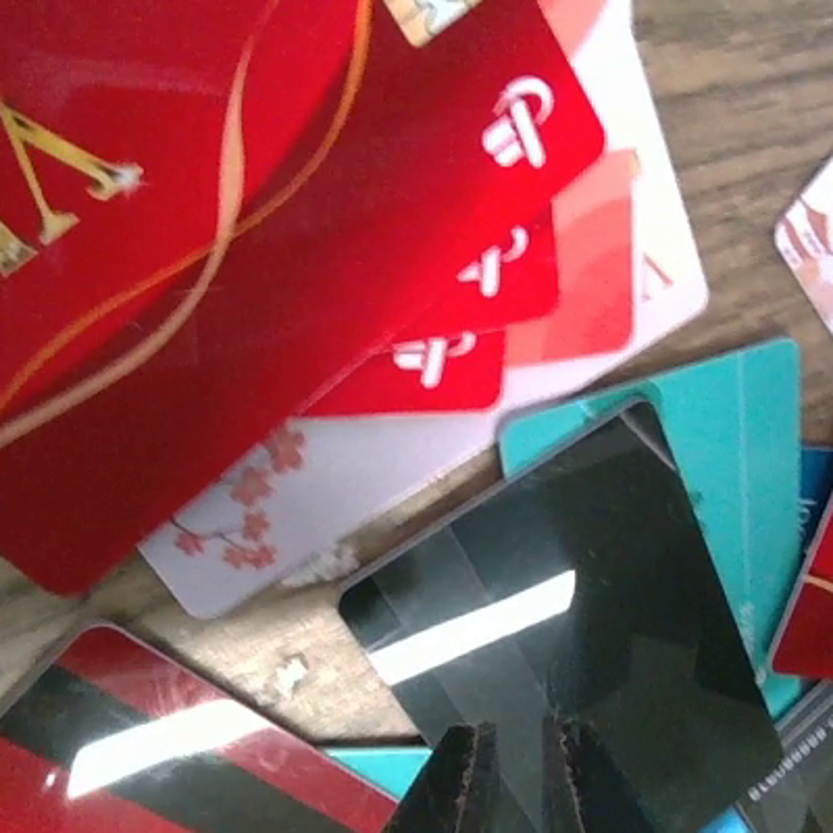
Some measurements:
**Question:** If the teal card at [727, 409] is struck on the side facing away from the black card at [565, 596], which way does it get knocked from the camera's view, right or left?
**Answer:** left

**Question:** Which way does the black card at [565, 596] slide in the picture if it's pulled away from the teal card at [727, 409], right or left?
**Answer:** left

